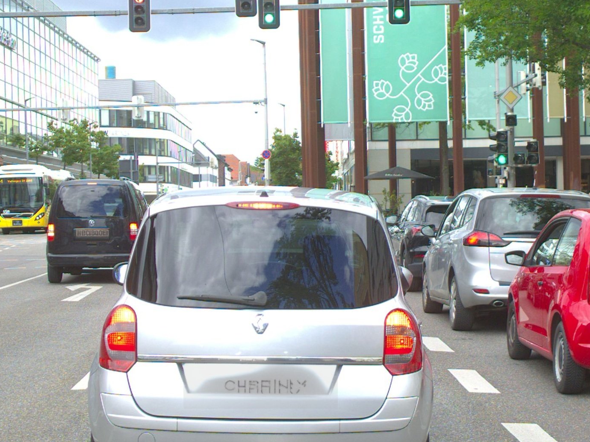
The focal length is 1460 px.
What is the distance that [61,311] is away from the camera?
62.9ft

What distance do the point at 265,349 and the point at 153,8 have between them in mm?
28329

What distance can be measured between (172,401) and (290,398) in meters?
0.54

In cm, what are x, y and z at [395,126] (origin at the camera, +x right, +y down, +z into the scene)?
(494, -461, 7169)

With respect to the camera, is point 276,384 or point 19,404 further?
point 19,404

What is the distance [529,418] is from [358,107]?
5488 cm

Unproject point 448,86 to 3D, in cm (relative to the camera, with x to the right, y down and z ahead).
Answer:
(678, -594, 6480)

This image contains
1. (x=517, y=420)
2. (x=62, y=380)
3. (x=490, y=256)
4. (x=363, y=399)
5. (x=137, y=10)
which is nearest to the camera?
(x=363, y=399)

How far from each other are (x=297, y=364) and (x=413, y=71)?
58.7 metres

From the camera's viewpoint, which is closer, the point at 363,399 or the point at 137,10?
the point at 363,399

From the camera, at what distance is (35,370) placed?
12.7 meters

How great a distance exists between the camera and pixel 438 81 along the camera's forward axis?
213 feet

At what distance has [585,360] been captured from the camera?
36.2ft

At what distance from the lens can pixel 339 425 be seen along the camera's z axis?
6647mm

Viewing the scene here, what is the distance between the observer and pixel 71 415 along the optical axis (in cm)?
1004

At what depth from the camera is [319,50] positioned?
232 ft

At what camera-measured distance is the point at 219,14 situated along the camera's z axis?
34638 mm

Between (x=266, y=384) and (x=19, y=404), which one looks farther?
(x=19, y=404)

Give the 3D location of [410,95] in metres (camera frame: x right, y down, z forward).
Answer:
(5.12, -5.55, 64.79)

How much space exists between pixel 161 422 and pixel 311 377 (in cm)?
72

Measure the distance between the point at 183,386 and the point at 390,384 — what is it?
95 centimetres

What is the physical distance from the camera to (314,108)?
258 feet

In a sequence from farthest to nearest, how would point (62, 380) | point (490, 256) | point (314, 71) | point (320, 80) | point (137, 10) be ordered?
point (314, 71) > point (320, 80) > point (137, 10) > point (490, 256) > point (62, 380)
